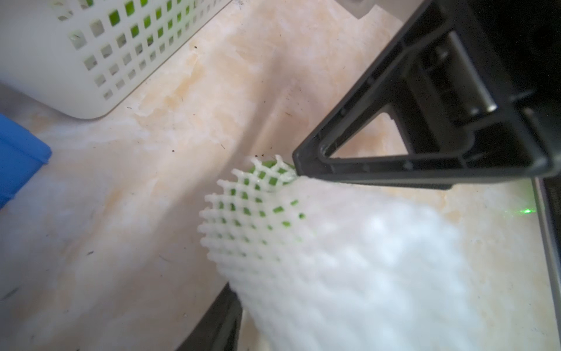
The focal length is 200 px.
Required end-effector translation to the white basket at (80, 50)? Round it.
left: 10 cm, up: 9 cm, forward: 5 cm
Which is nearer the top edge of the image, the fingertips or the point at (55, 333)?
the fingertips
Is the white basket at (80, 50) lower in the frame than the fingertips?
no
